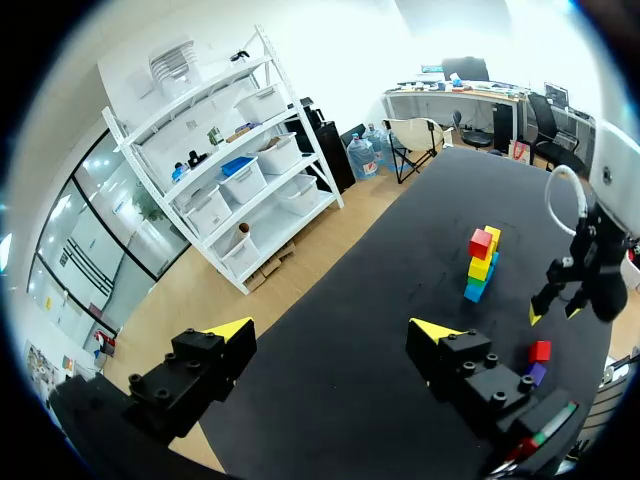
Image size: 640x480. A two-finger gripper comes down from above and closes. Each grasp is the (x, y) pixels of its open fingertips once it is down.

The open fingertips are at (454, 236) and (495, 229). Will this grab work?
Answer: No

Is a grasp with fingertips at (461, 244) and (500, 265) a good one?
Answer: Yes

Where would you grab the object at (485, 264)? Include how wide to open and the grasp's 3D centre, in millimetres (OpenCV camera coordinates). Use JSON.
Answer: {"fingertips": [[464, 255], [504, 243]], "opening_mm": 81, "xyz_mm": [242, 7, 263]}

